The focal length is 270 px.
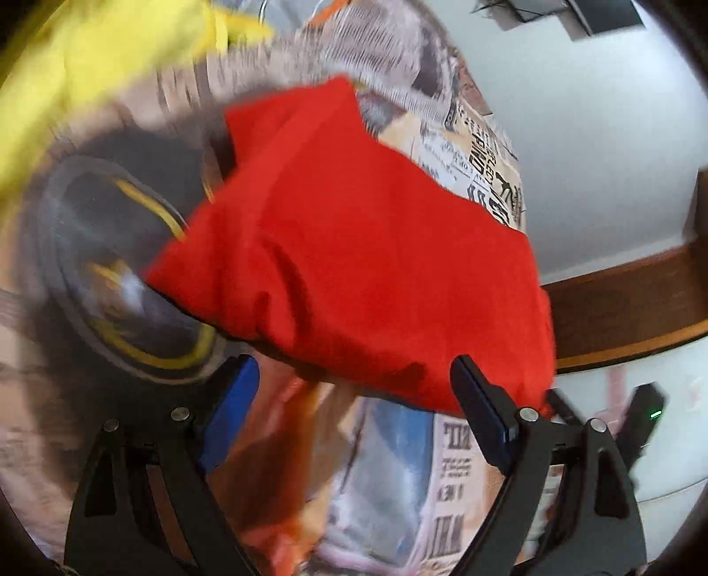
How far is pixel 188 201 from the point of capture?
0.105 metres

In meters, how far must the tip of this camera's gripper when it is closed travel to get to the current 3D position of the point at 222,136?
0.149

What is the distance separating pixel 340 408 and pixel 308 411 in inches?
0.76

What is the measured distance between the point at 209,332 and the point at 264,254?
0.137ft

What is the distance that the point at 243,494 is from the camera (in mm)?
92

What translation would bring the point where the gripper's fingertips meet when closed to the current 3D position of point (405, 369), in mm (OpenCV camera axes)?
(26, 8, 1)

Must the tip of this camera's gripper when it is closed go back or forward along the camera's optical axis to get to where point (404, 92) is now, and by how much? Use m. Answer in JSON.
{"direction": "forward", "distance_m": 0.225}

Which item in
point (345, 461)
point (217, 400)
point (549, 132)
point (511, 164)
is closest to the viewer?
point (217, 400)

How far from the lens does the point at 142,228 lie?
0.273ft

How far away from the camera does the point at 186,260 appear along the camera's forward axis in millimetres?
92

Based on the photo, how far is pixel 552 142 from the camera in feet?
3.398

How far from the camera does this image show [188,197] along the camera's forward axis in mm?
105

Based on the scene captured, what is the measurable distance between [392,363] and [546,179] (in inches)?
67.97

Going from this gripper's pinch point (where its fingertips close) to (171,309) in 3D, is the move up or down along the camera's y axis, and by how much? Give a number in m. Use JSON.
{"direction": "up", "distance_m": 0.025}

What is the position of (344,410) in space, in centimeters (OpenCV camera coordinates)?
(-0.5, 7.1, 14.2)

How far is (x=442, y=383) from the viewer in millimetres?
138

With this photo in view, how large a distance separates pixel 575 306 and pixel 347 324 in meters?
2.249

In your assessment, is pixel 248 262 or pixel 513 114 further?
pixel 513 114

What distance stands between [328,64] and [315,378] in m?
0.377

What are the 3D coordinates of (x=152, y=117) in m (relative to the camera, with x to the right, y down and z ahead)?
(-0.107, -0.089, 0.092)

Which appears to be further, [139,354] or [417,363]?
[417,363]

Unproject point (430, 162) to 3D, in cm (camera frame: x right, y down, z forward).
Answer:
(9.5, -15.3, 30.5)

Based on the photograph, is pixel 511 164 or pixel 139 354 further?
pixel 511 164

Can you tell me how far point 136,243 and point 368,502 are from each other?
168 millimetres

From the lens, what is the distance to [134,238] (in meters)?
0.080

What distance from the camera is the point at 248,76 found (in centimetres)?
16.9

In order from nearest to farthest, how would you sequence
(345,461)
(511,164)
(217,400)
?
(217,400) < (345,461) < (511,164)
